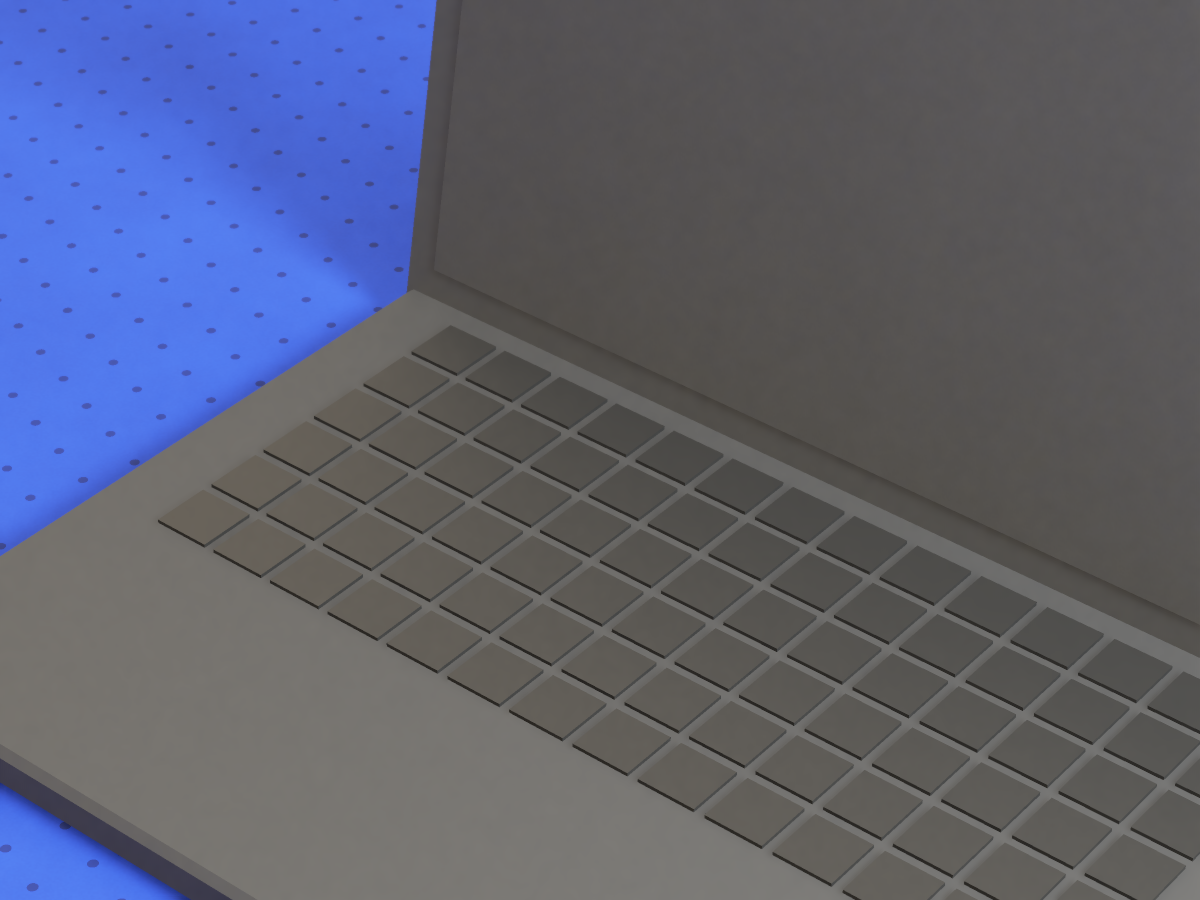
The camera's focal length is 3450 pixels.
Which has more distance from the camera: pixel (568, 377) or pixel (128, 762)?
pixel (568, 377)

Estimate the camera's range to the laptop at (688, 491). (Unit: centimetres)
approx. 86.8 centimetres

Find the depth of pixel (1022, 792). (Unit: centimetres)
approx. 77.7 centimetres

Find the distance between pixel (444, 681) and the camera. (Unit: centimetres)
approx. 80.8 centimetres

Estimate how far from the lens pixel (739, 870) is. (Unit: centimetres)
approx. 75.7 centimetres

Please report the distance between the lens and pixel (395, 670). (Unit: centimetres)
approx. 81.1 centimetres

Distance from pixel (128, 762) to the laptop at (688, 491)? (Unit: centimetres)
approx. 16.6 centimetres

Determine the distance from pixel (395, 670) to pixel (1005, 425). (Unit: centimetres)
approx. 15.8 centimetres

